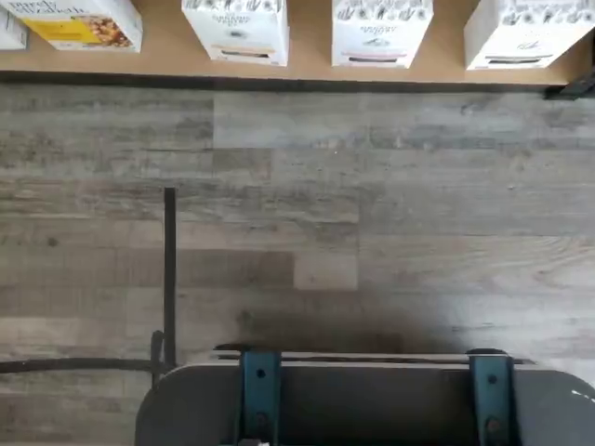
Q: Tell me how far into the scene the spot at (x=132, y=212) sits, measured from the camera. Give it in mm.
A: 947 mm
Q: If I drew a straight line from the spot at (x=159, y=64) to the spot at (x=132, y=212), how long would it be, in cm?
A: 24.6 cm
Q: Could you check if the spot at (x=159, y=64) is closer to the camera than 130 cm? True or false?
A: True
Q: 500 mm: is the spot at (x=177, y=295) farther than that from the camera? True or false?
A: True
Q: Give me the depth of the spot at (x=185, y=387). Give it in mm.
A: 608 mm
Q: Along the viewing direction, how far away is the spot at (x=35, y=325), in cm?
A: 94.6 cm
